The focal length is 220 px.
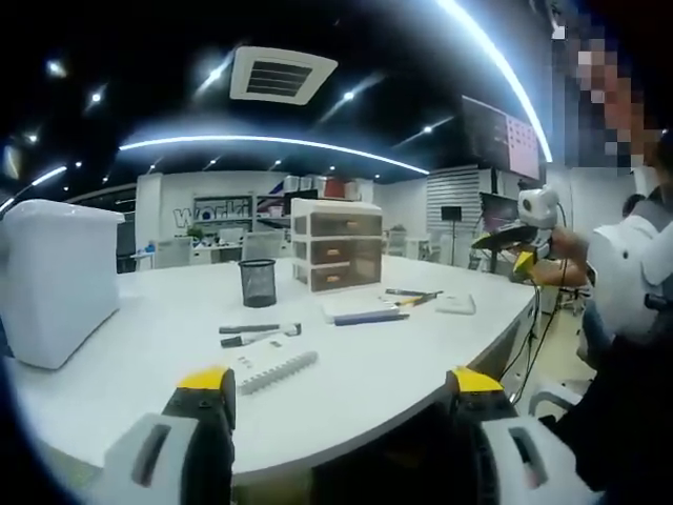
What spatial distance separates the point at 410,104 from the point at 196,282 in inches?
131.47

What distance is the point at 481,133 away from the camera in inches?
29.35

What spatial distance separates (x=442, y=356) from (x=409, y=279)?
18.58 inches

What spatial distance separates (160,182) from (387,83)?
5088 mm

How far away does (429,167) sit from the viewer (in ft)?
16.544

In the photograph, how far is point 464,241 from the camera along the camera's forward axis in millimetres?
4720

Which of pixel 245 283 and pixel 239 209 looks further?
pixel 239 209

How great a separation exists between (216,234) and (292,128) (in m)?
2.936

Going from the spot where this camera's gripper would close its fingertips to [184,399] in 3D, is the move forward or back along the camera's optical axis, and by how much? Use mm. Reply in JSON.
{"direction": "back", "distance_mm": 62}

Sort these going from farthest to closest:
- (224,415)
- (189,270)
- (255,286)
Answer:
1. (189,270)
2. (255,286)
3. (224,415)

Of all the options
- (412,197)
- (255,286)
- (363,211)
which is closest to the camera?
(255,286)

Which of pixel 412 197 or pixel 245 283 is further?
pixel 412 197

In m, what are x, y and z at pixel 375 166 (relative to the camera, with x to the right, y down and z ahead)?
(0.910, -2.603, 5.350)

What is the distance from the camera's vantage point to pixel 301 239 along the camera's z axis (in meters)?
0.589

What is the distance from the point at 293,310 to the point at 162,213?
18.102 feet

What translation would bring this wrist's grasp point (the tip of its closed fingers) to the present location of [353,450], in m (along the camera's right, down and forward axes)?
(0.014, 0.110, 0.020)

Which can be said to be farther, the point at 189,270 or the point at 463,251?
the point at 463,251

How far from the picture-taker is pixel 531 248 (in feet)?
0.853

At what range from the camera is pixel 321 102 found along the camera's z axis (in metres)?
2.493

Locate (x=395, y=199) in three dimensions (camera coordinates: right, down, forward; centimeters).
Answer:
(157.9, -193.2, 607.2)

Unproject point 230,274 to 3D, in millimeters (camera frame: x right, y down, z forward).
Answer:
(-448, 31, 825)

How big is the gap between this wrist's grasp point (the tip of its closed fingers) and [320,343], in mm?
202

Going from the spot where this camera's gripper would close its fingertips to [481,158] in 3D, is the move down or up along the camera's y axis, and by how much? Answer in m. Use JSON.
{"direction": "up", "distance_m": 0.546}

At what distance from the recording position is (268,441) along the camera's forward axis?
0.134 meters

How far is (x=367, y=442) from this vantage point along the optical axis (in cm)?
15.2

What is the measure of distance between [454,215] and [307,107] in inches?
155.01

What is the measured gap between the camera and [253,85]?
1575mm
